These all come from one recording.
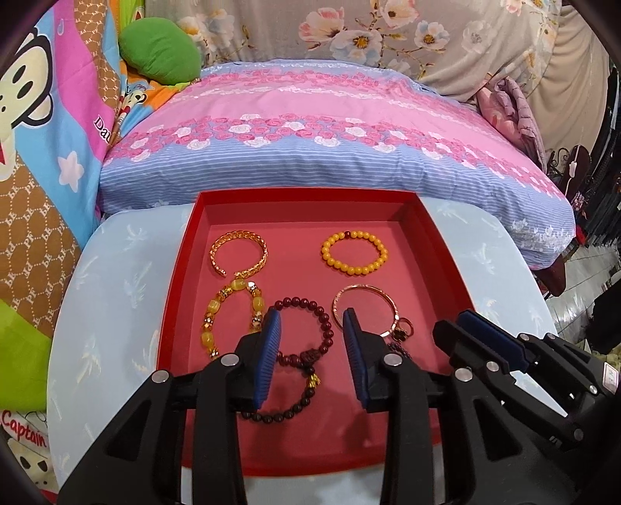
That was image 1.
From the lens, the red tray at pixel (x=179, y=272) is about 17.3 centimeters away.
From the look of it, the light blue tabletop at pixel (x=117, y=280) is 20.5 centimeters from the camera.
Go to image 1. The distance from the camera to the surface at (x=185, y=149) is 30.2 centimeters.
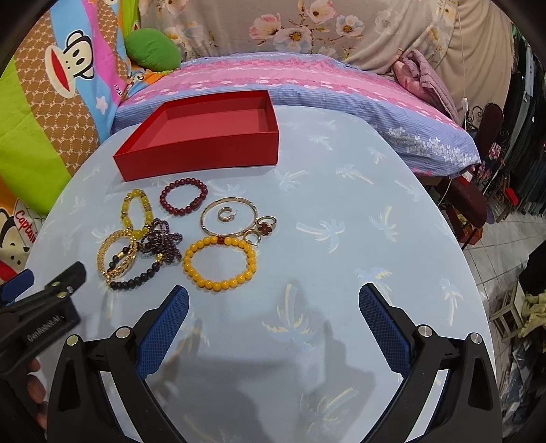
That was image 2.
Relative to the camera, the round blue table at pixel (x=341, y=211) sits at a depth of 23.4 centimeters.
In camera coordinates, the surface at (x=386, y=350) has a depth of 7.4 centimeters.
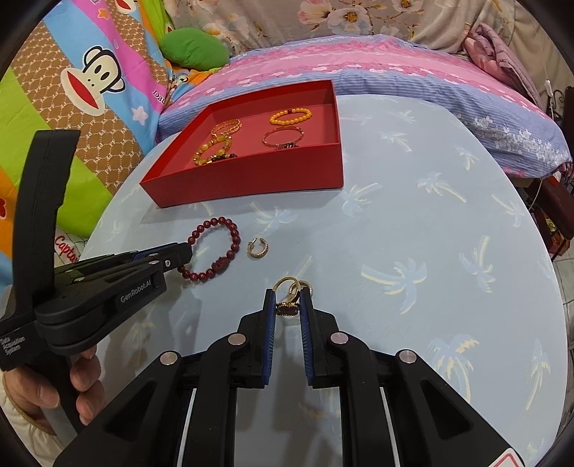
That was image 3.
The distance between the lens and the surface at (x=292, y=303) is 13.1 centimeters.
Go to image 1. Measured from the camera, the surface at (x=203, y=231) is 23.6 centimeters away.
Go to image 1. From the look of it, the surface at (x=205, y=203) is 23.4 centimeters from the camera.
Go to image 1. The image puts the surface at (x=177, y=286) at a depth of 16.9 centimeters.
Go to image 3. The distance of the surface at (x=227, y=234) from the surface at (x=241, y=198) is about 4.7 centimeters.
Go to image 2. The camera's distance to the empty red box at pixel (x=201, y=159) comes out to 26.0 centimeters.
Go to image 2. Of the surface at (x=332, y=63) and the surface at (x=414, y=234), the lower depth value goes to the surface at (x=414, y=234).
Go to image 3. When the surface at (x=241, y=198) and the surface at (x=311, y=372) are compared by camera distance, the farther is the surface at (x=241, y=198).
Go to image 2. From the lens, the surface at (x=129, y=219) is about 21.6 centimeters away.
